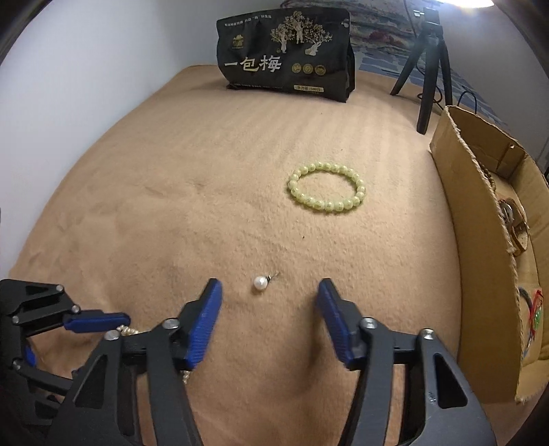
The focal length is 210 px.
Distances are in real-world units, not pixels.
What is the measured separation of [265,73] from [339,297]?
13.40 inches

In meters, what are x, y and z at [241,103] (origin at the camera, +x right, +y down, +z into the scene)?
(-0.043, -0.190, 0.281)

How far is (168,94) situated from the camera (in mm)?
382

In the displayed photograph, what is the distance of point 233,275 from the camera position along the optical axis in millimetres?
137

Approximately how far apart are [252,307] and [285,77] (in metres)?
0.319

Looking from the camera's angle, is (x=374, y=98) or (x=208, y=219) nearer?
(x=208, y=219)

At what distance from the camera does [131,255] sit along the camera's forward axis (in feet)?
0.518

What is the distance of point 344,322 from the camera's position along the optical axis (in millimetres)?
77

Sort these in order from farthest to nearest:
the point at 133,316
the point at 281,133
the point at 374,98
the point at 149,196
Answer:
the point at 374,98, the point at 281,133, the point at 149,196, the point at 133,316

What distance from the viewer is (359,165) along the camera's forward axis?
179mm

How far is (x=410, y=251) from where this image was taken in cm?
12.8

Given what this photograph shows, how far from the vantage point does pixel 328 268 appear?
0.131 metres

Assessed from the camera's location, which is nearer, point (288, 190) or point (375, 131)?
point (288, 190)

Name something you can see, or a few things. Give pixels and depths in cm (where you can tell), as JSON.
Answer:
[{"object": "black snack bag", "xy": [287, 55], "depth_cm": 24.2}, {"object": "pale green bead bracelet", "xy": [327, 188]}, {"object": "single white pearl earring", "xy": [259, 283], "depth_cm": 12.7}, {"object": "open cardboard box", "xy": [480, 219]}, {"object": "small black tripod", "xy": [432, 69]}]

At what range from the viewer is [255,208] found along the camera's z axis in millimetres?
165

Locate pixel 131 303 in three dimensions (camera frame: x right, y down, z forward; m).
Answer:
(-0.111, 0.060, 0.134)

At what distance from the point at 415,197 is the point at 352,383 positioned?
0.505 feet

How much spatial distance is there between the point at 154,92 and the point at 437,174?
2.096 feet
